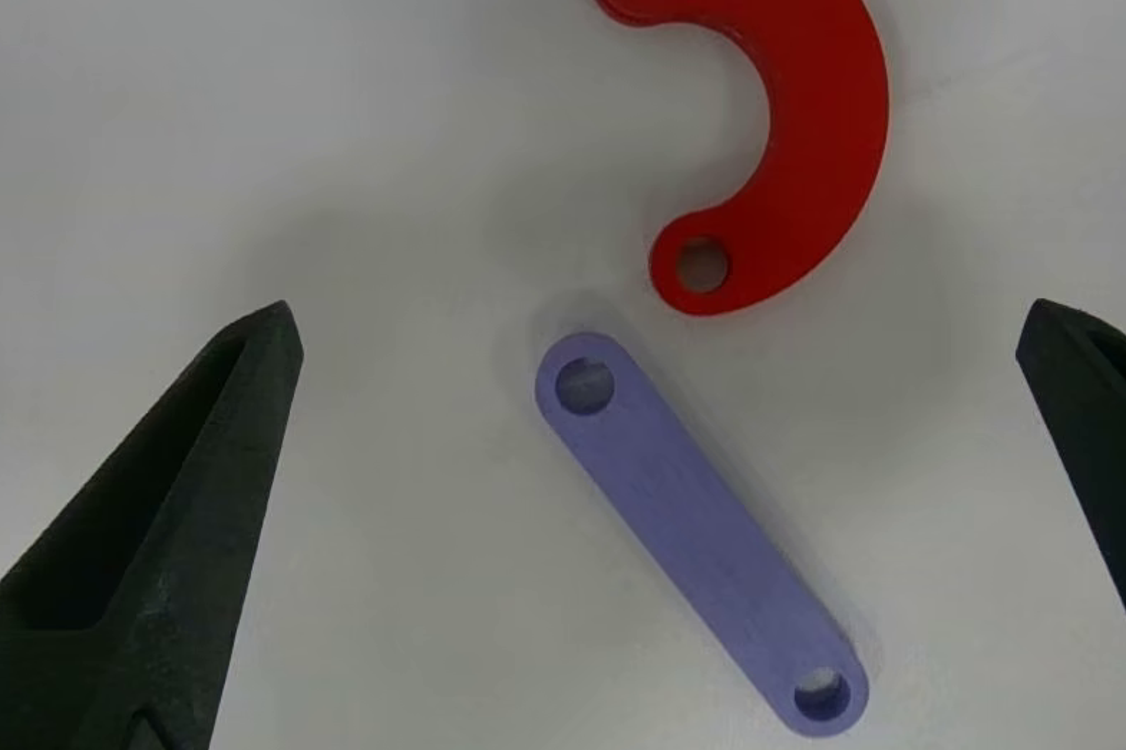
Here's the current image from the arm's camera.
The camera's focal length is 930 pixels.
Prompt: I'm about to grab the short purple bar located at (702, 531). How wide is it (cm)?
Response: 1.9 cm

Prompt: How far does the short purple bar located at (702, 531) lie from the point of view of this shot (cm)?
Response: 16.3 cm

